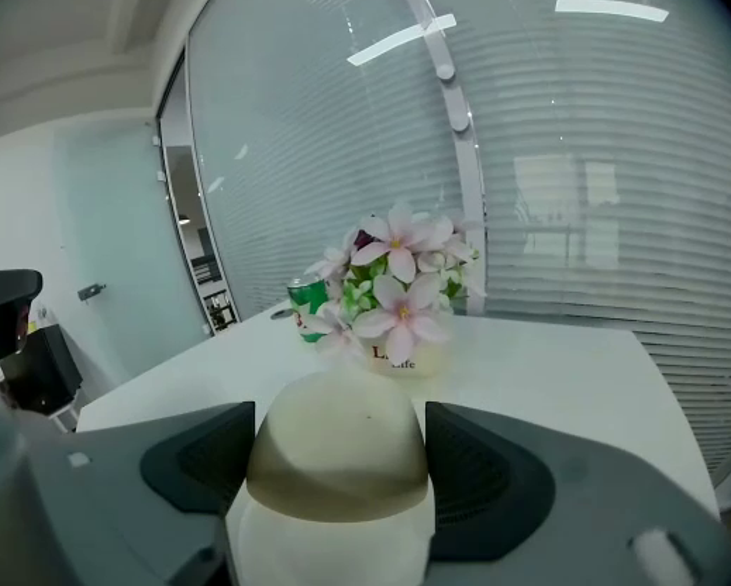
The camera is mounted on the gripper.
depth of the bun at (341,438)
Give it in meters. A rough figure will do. Close to 0.06 meters.
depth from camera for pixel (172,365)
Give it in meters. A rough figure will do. Maybe 0.32 meters.
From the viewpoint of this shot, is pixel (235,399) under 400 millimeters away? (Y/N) Y.
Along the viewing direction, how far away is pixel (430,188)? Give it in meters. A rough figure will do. 0.38 meters or so.
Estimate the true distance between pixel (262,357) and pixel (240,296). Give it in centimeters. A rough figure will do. Estimated: 78 centimeters.
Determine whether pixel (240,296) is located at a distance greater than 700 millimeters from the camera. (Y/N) Y.
